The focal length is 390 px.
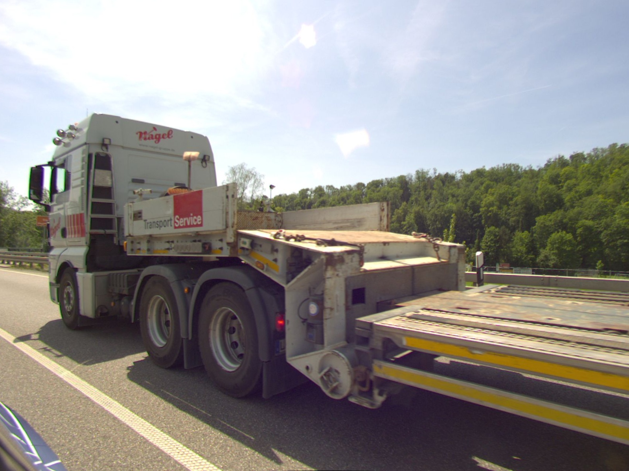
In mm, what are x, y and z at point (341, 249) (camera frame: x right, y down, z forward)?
(194, 100, 2799)

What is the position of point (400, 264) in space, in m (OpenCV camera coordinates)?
(0.57, 0.19, 2.58)

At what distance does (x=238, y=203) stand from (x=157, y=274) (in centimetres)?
298

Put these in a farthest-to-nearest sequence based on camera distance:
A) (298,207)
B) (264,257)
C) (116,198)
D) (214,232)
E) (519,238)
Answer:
(214,232) > (116,198) > (519,238) > (264,257) > (298,207)

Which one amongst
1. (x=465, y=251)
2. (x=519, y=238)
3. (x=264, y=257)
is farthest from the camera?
(x=519, y=238)

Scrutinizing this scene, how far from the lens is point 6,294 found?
11.7 meters

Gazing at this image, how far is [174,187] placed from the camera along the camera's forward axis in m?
5.95

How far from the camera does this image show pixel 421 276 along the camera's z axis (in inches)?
96.7

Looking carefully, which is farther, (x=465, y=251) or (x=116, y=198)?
(x=116, y=198)

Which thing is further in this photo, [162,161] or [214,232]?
[214,232]

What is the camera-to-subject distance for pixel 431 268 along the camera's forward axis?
92.9 inches

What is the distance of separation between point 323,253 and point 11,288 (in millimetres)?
14498

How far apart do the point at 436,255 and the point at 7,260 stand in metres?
30.9

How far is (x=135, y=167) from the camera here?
538cm

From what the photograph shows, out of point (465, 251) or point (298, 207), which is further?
point (298, 207)

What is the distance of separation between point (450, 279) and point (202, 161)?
16.3 feet

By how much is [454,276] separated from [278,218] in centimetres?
146

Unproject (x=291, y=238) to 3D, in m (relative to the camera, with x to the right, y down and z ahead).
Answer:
(-0.18, 0.02, 3.23)

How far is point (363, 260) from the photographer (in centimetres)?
262

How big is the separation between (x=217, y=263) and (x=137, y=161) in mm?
1995

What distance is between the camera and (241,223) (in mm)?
3463

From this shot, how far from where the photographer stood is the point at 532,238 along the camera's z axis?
13.0 feet

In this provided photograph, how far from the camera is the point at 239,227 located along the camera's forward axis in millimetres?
3493
